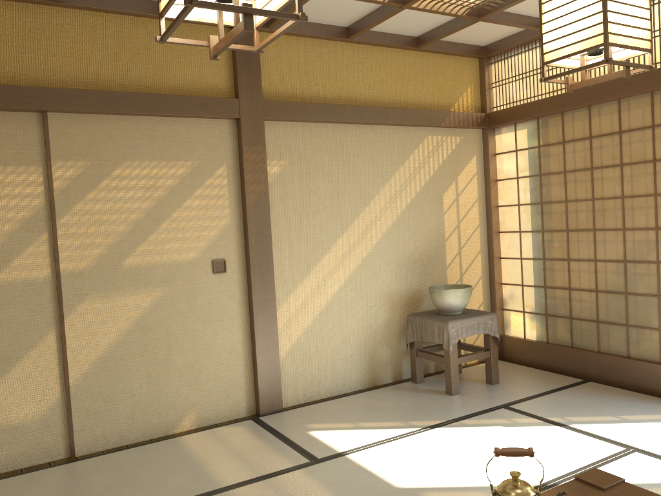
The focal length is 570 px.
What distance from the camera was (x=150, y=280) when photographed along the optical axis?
3963 mm

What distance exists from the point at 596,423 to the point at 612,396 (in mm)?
638

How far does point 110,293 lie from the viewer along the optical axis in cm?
383

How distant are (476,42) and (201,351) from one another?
3.67 metres

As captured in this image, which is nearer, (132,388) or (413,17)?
(132,388)

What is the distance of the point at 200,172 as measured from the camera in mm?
4133

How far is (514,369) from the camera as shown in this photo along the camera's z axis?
5124mm

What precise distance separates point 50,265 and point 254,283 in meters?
1.37

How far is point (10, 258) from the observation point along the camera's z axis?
3558 millimetres

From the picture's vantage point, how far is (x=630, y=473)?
3023 mm

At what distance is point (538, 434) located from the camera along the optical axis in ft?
11.8

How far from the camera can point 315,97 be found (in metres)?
4.60

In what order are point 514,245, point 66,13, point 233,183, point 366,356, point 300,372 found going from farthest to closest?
1. point 514,245
2. point 366,356
3. point 300,372
4. point 233,183
5. point 66,13

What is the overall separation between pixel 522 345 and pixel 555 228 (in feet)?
3.76

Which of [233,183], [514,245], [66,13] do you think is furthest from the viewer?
[514,245]

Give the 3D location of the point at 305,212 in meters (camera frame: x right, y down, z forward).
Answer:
(-0.20, -0.29, 4.56)

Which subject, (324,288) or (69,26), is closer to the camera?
(69,26)

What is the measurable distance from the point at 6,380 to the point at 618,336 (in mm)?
4410

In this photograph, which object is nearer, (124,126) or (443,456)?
(443,456)

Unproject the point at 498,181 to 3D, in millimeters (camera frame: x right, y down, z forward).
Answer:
(1613, -637, 5511)

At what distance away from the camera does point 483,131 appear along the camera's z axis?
5500mm

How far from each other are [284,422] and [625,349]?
2.72m

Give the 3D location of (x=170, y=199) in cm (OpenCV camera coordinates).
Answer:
(-113, -34, 403)
